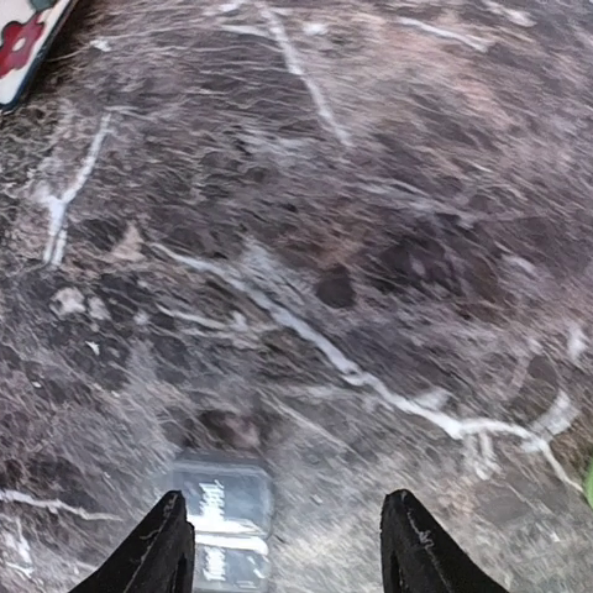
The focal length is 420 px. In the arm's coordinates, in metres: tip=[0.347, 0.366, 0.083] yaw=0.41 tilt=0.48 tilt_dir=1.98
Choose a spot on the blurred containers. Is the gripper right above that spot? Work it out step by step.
Blurred containers: pixel (221, 525)
Where the gripper would land: (287, 435)
Gap right in the image ≈ -0.024 m
Gap up in the image ≈ -0.029 m
Image right, in the arm's axes = (cos(yaw), sin(yaw)) = (cos(0.41), sin(0.41)) = (0.917, 0.399)
Image up, in the arm's axes = (-sin(yaw), cos(yaw)) = (-0.399, 0.917)
Move = gap right × image right + gap up × image up = -0.024 × (0.917, 0.399) + (-0.029) × (-0.399, 0.917) = (-0.010, -0.036) m
Target = tip + move = (0.347, 0.366) + (-0.010, -0.036) = (0.337, 0.330) m
Length of the move = √((-0.010)² + (-0.036)²) = 0.037 m
Lined up (within 0.02 m)? 0.037 ≥ 0.02, so no
